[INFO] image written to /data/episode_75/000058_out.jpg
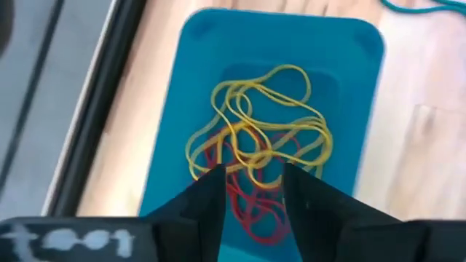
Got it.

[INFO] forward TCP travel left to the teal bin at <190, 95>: 8.6 centimeters
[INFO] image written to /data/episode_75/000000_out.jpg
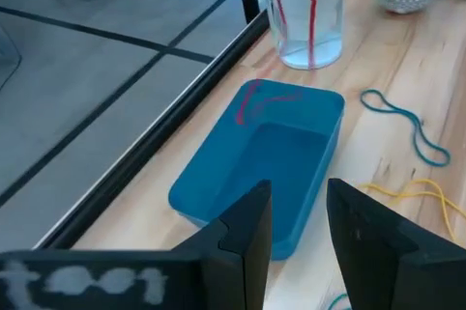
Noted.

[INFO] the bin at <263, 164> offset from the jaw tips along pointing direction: 25.1 centimeters
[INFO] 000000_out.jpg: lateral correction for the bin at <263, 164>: Left
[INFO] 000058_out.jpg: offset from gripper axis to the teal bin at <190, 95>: 4.4 centimeters to the left / 2.1 centimeters up
